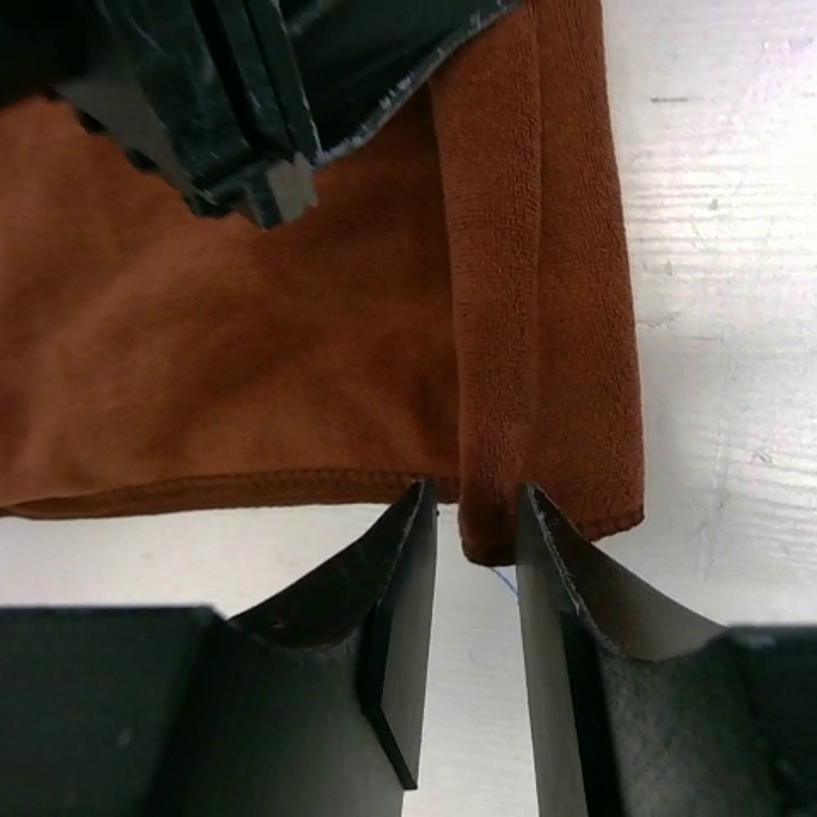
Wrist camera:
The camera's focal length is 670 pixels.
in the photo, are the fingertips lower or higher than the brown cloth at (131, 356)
lower
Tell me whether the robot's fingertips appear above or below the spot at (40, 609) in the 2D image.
above
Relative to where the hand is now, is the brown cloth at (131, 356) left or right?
left
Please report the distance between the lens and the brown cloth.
199 millimeters
